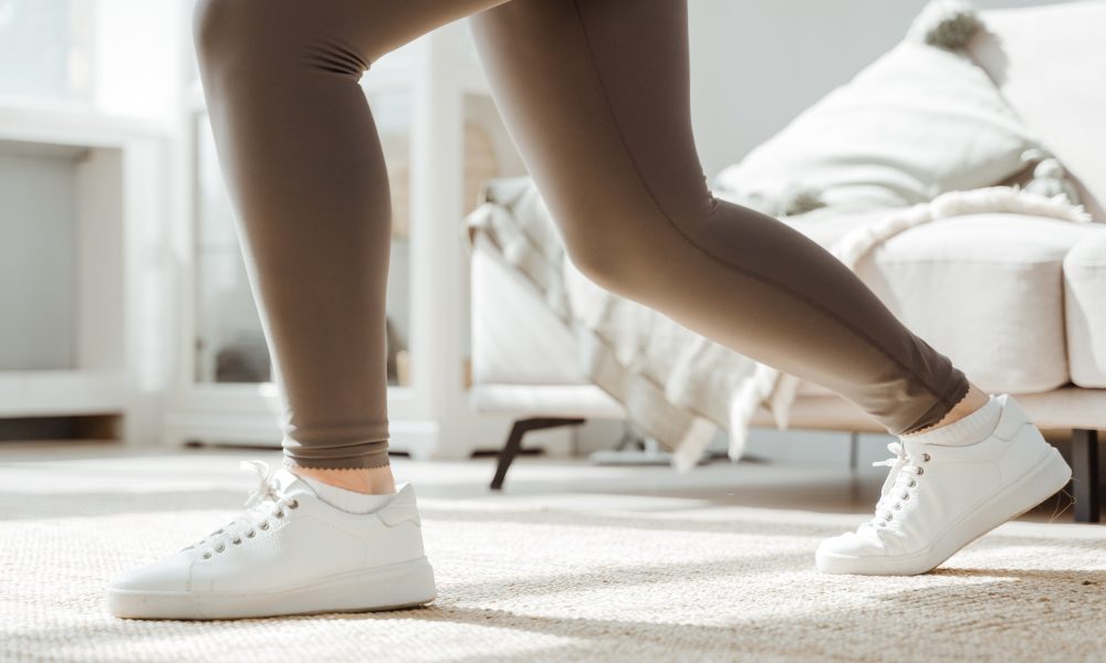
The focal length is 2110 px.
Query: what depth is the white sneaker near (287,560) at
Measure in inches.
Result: roughly 64.7 inches
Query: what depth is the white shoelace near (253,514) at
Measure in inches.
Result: roughly 65.6 inches
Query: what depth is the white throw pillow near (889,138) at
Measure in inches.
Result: roughly 125.0 inches
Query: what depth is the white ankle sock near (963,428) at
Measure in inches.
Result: roughly 73.5 inches
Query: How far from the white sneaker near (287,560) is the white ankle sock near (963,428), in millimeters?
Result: roughly 621 millimeters
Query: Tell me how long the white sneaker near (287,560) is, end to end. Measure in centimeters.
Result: roughly 24.8 centimeters
